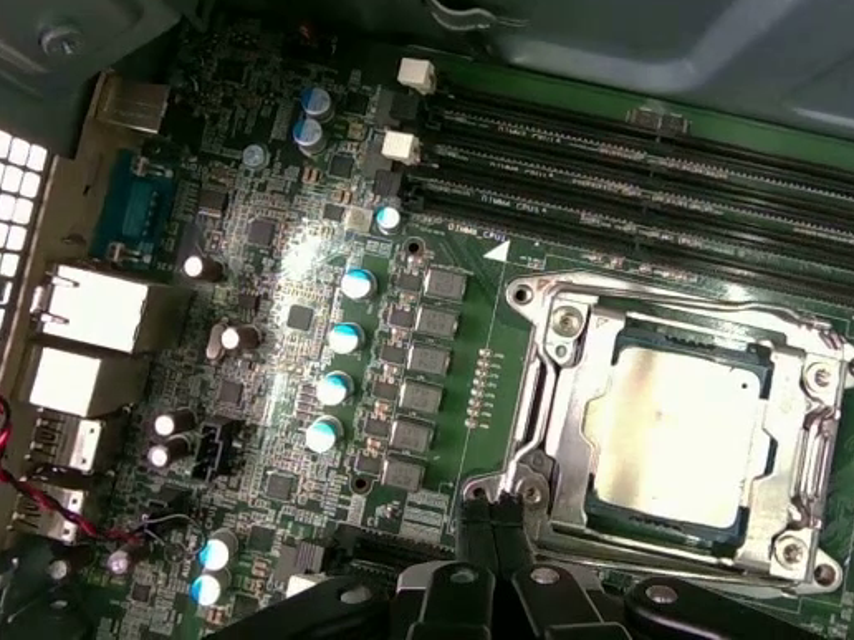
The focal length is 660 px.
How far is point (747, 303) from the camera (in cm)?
17.9
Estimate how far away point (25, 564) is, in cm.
16.7
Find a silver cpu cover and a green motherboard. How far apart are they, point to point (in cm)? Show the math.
Silver cpu cover: pixel (677, 424), depth ≈ 17.1 cm
Green motherboard: pixel (287, 217), depth ≈ 18.5 cm
Difference across the image ≈ 11.9 cm
Depth difference = 18.5 - 17.1 = 1.4 cm
Straight-line distance = sqrt(difference across the image^2 + depth difference^2) = sqrt(11.9^2 + 1.4^2) = 12.0 cm
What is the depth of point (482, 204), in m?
0.18
